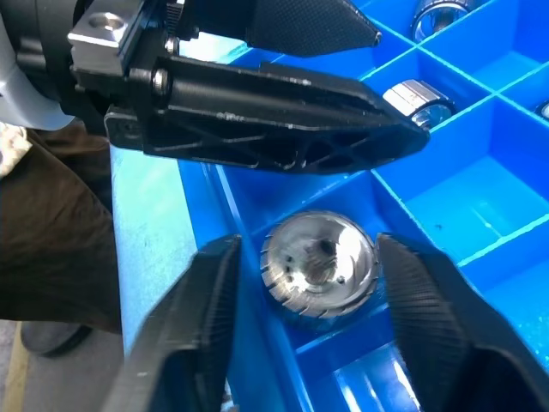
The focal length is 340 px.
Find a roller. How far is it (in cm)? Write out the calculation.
Location: (318, 261)
Edges: (283, 221), (355, 310)
Size in the image = √((355 - 283)² + (310 - 221)²) = 114 px
Actual size ≈ 4.0 cm
Distance = focal length · actual size / size in the image = 340 · 4.0 / 114 = 11.9 cm
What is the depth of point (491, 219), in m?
0.138
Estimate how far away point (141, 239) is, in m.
0.196
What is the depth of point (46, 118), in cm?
10.1
